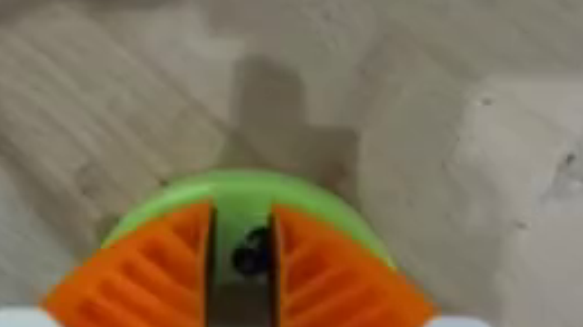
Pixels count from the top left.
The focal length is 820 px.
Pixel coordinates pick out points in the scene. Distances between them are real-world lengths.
### Distance between the spot at pixel column 28, row 285 and the spot at pixel column 106, row 323 please
7.1cm.

### I want to know how far the spot at pixel column 90, row 50 is from the spot at pixel column 196, row 314.
8.9cm.

### Tell me the distance from the camera to the spot at pixel column 176, row 106.
21.8cm.

### how far is it the spot at pixel column 19, row 245 to the spot at pixel column 577, row 227
15.2cm.

### How far away does the spot at pixel column 28, row 285 sit from the point where this was shot?
22.2cm.

### Tell me how far into the scene the spot at pixel column 196, row 314 sits, measured from the camera.
15.8cm.

### If I'm looking through this camera, how far away is the spot at pixel column 19, row 245?
22.0cm.

### What is the distance between the camera and the spot at pixel column 106, row 323?
16.0cm.

